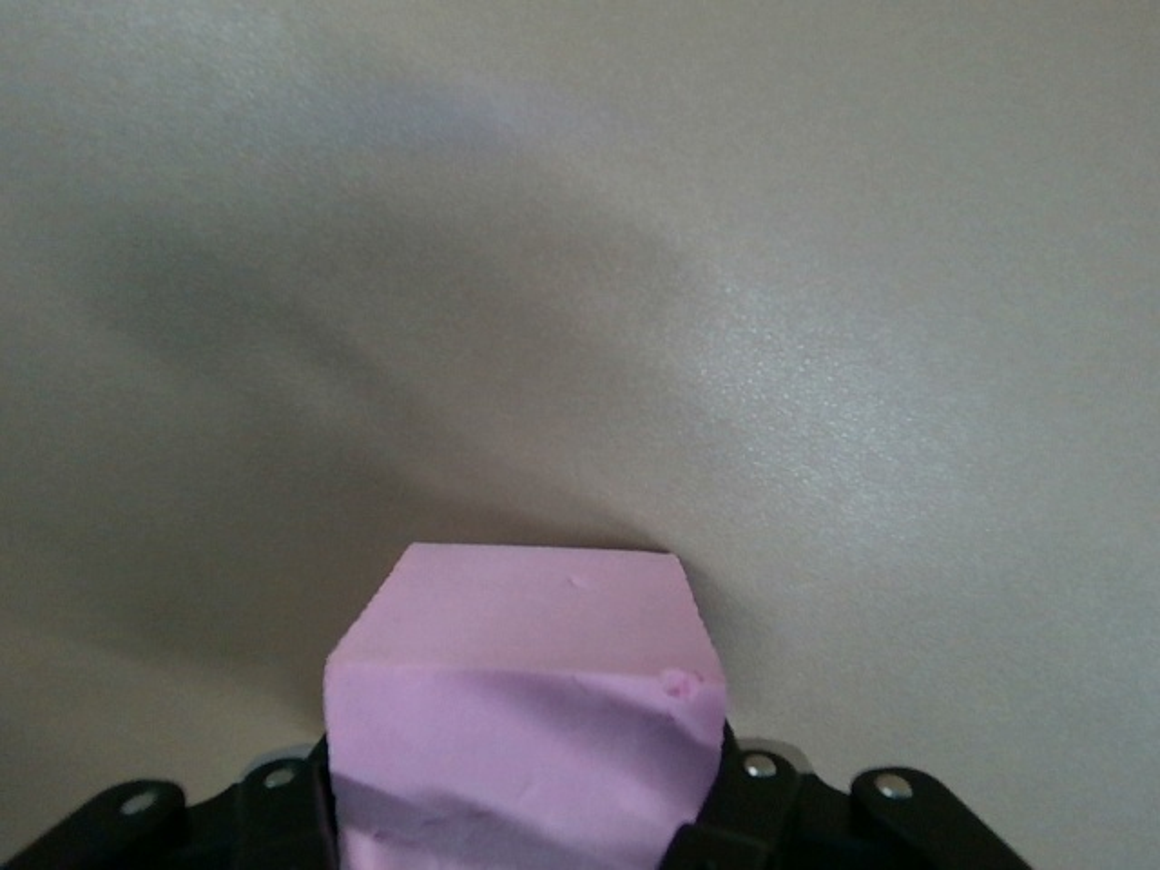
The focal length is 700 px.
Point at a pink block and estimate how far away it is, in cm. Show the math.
Location: (526, 696)
Edge pixels: (327, 706), (724, 706)
Span in the image = 724 - 327 = 397 px
True span ≈ 6.1 cm
Depth = focal length × true span / span in the image = 700 × 6.1 / 397 = 10.8 cm
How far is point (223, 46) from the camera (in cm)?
14.4
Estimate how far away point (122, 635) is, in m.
0.166
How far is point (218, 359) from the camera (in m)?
0.155
